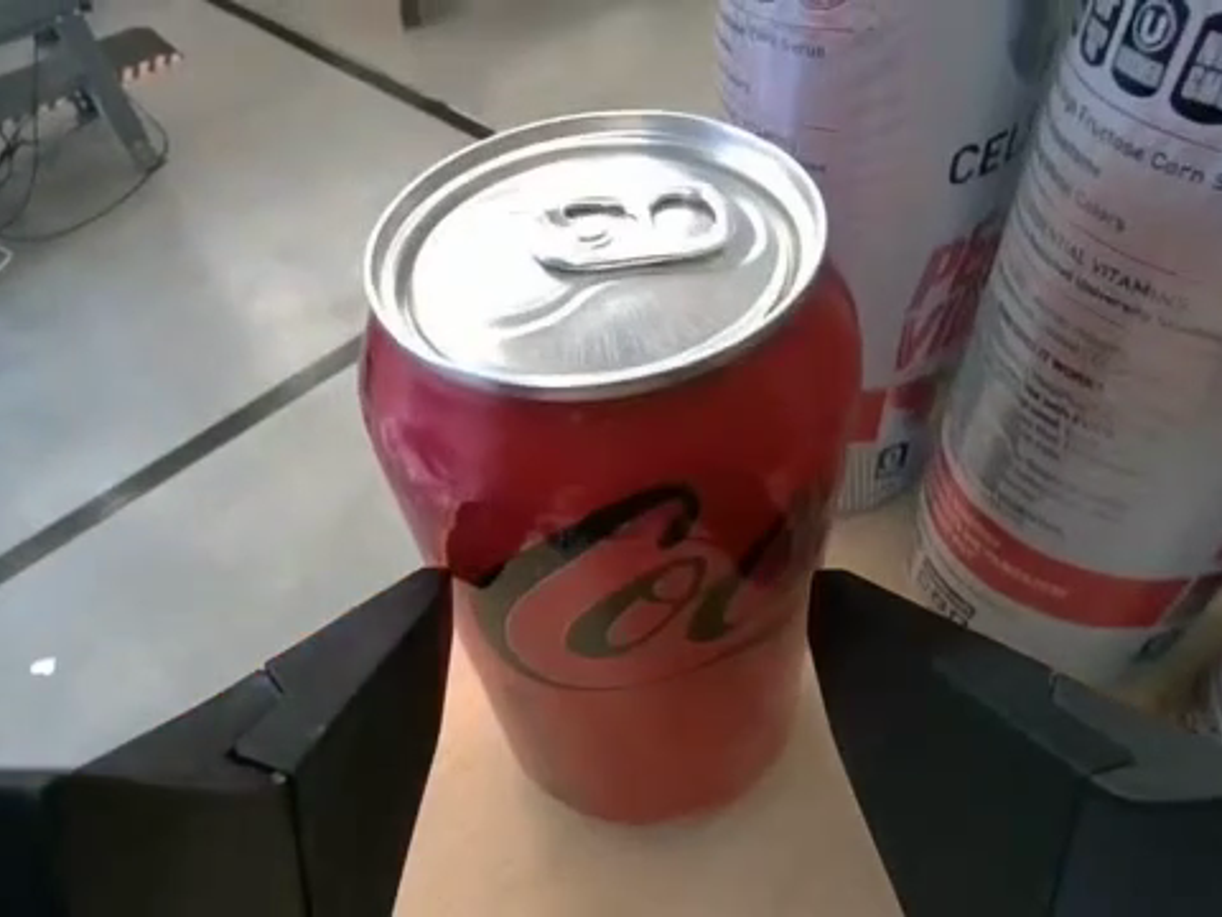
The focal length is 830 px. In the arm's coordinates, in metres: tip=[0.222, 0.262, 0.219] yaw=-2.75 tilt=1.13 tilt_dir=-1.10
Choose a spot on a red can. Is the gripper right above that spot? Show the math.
Red can: at (614, 355)
Going straight down, the gripper lands at: (641, 610)
Error right in the image ≈ 0.001 m
Error up in the image ≈ 0.005 m
Image right, in the arm's axes = (cos(yaw), sin(yaw)) = (cos(-2.75), sin(-2.75)) = (-0.924, -0.382)
Image up, in the arm's axes = (-sin(yaw), cos(yaw)) = (0.382, -0.924)
Move = error right × image right + error up × image up = 0.001 × (-0.924, -0.382) + 0.005 × (0.382, -0.924) = (0.001, -0.005) m
Goal = tip + move = (0.222, 0.262) + (0.001, -0.005) = (0.223, 0.257) m
Length of the move = √(0.001² + (-0.005)²) = 0.005 m
Lined up (within 0.02 m)? 0.005 < 0.02, so yes
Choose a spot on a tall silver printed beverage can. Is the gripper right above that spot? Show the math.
Tall silver printed beverage can: at (1162, 398)
Going straight down, the gripper lands at: (641, 610)
Error right in the image ≈ 0.075 m
Error up in the image ≈ 0.023 m
Image right, in the arm's axes = (cos(yaw), sin(yaw)) = (cos(-2.75), sin(-2.75)) = (-0.924, -0.382)
Image up, in the arm's axes = (-sin(yaw), cos(yaw)) = (0.382, -0.924)
Move = error right × image right + error up × image up = 0.075 × (-0.924, -0.382) + 0.023 × (0.382, -0.924) = (-0.061, -0.050) m
Goal = tip + move = (0.222, 0.262) + (-0.061, -0.050) = (0.161, 0.212) m
Length of the move = √((-0.061)² + (-0.050)²) = 0.079 m
Lined up (within 0.02 m)? 0.079 ≥ 0.02, so no
